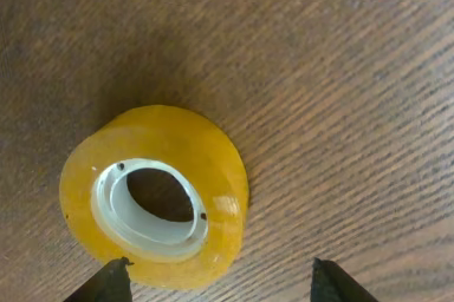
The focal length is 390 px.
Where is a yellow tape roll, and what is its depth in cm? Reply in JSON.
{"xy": [160, 137], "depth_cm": 10.3}
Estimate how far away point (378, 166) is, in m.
0.114
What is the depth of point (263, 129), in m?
0.117
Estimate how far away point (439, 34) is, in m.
0.099
